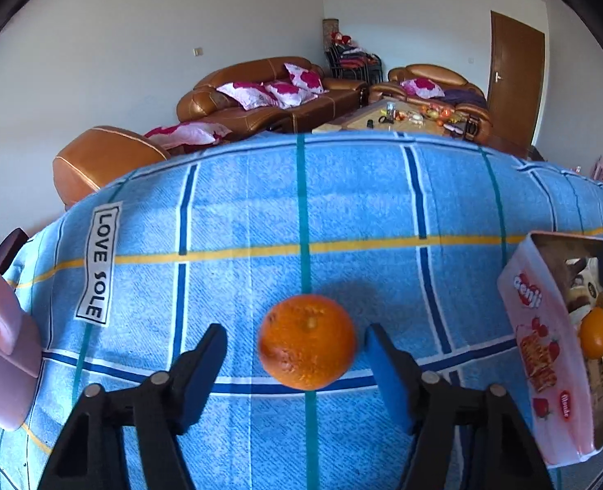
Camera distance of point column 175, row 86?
68.0 inches.
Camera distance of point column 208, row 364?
3.4 inches.
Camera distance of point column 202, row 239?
6.0 inches.
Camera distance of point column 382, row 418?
3.8 inches.
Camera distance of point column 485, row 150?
6.6 inches.
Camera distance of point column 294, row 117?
70.4 inches.
